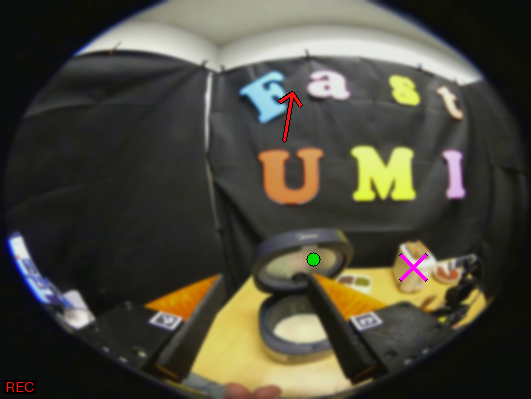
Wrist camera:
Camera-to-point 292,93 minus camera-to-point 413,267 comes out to 0.374 m.
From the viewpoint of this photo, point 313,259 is 0.346 m away.
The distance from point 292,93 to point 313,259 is 0.889 m.
